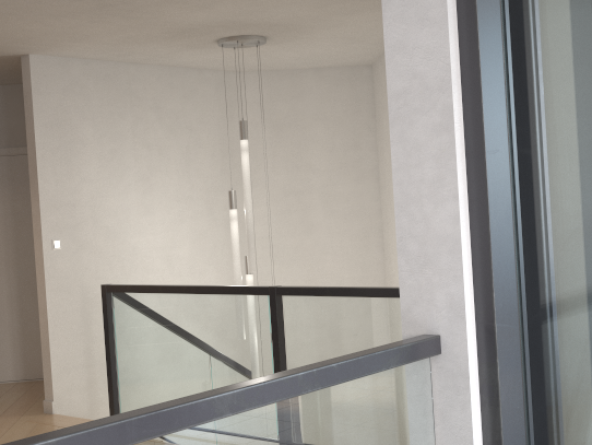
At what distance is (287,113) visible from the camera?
8966 mm

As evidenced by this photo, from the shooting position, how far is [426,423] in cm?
249

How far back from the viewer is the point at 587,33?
2381mm

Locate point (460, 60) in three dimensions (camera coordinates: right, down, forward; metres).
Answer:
(0.42, -0.41, 2.47)

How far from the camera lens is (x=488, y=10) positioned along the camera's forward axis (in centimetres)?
248

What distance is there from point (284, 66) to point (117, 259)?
2356 millimetres

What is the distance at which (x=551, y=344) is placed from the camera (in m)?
2.49

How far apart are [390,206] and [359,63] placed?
139 centimetres

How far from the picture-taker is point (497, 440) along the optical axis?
97.0 inches

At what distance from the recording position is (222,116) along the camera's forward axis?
28.6 feet

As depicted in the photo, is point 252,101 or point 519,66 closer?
point 519,66

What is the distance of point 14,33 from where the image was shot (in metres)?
6.39

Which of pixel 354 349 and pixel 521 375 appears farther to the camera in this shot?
pixel 354 349

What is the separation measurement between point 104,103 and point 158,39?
1000 mm

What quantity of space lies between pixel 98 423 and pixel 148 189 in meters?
6.43

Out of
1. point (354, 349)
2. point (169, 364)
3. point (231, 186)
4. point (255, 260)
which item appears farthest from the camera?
point (231, 186)

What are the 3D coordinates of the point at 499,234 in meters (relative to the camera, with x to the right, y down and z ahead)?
(0.52, 0.03, 2.48)

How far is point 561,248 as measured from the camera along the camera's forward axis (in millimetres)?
2455

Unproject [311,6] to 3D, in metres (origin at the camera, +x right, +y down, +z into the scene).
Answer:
(0.10, -1.37, 6.12)

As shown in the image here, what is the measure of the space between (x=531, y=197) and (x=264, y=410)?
94 centimetres

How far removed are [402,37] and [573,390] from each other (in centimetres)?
101

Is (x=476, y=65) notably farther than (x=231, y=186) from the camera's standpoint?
No

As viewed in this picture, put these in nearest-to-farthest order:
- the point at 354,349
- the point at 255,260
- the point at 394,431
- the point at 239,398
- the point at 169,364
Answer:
the point at 239,398
the point at 394,431
the point at 354,349
the point at 169,364
the point at 255,260
